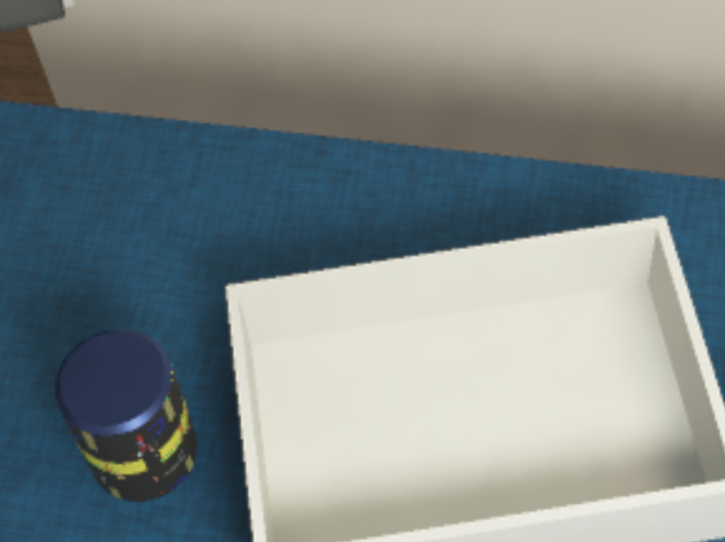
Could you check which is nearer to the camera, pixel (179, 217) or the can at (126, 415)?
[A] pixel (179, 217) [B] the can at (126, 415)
B

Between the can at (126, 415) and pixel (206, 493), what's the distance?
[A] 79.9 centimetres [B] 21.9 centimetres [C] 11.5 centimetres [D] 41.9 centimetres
C

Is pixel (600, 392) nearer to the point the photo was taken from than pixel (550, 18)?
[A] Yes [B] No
A

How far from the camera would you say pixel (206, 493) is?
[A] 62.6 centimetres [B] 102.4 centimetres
B

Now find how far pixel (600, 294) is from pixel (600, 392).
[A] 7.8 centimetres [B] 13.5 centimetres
A

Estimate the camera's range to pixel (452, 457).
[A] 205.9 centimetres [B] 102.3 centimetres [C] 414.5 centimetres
B

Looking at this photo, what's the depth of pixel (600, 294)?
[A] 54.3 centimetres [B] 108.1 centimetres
B

